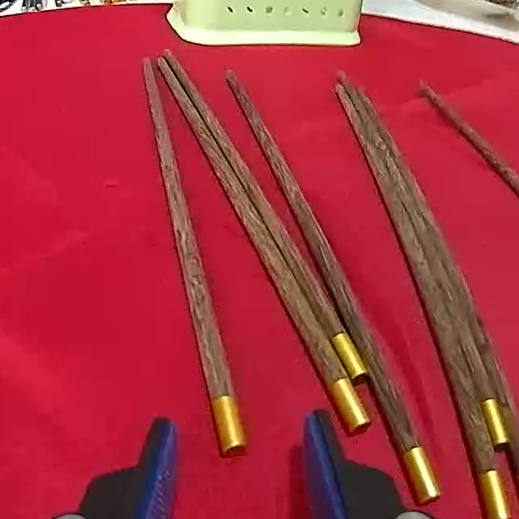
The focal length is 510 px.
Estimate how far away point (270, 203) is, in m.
0.205
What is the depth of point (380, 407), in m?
0.146
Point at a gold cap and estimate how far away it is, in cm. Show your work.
Position in the image: (231, 440)
Edges: (222, 396), (234, 453)
Span in the image = sqrt((234 - 222)**2 + (453 - 396)**2) = 58 px
Physical span ~ 1.6 cm
Depth = focal length * physical span / span in the image = 510 * 1.6 / 58 = 14.1 cm
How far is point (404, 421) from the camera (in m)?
0.141
